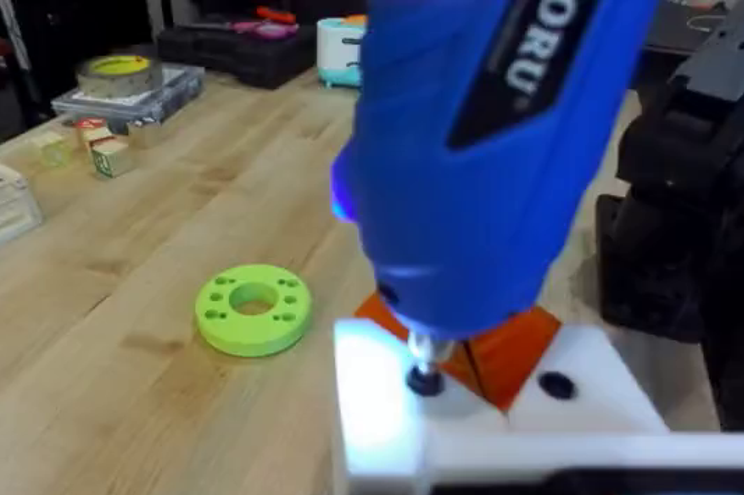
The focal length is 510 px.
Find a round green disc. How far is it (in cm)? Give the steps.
Pixel: (251, 335)
Opposite edges: (196, 310), (310, 310)
Apparent span = 310 - 196 = 114 px
Actual span: about 8.6 cm
Distance = focal length * actual span / apparent span = 510 * 8.6 / 114 = 38.5 cm
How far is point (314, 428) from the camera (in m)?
0.324
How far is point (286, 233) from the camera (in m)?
0.494
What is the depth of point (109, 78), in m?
0.661
